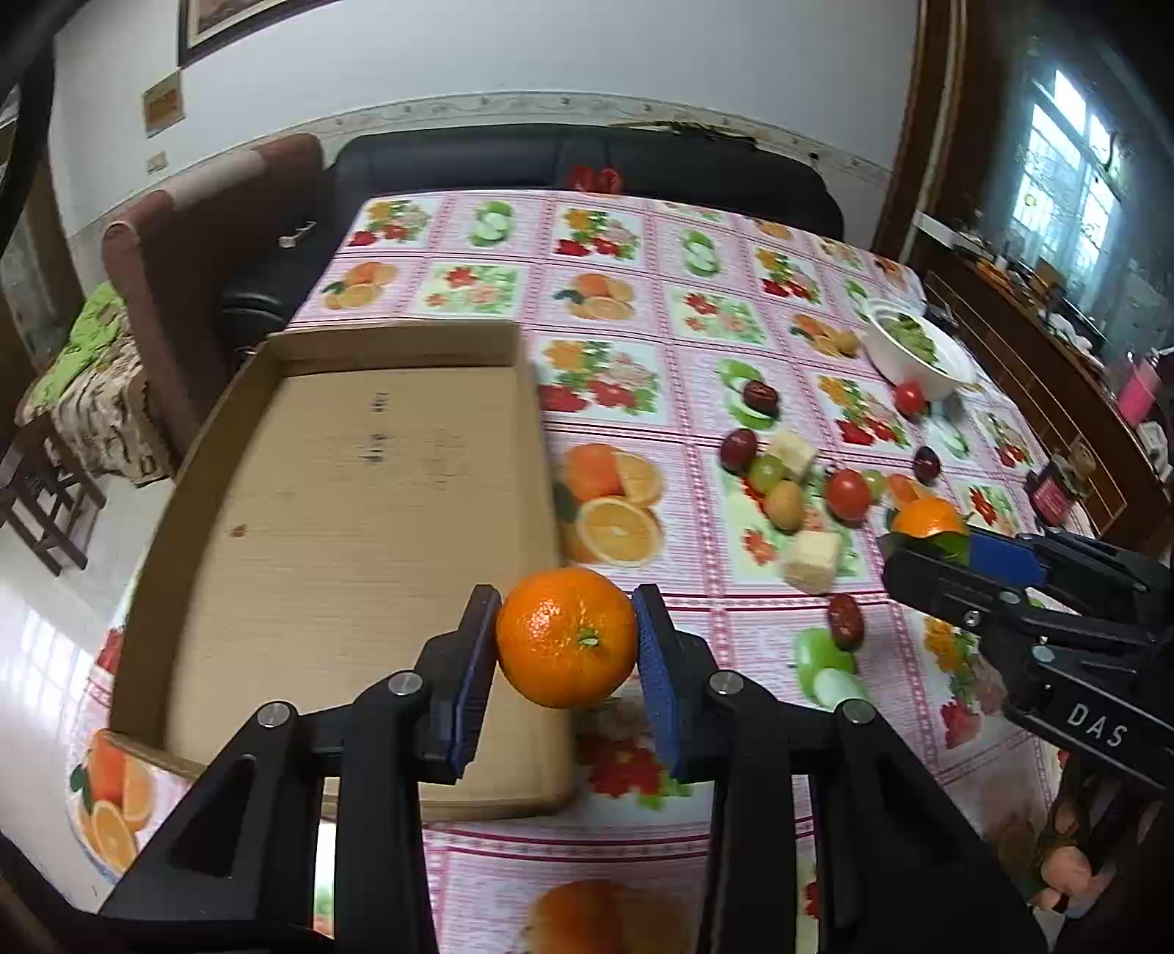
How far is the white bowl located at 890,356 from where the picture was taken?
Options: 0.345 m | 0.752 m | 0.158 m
0.345 m
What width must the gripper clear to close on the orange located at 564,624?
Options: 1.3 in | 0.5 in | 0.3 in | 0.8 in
1.3 in
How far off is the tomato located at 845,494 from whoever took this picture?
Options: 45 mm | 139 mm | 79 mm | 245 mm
245 mm
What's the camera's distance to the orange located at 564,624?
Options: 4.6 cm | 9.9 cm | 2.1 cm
9.9 cm
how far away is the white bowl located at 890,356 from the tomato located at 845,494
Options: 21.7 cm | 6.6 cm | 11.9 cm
21.7 cm
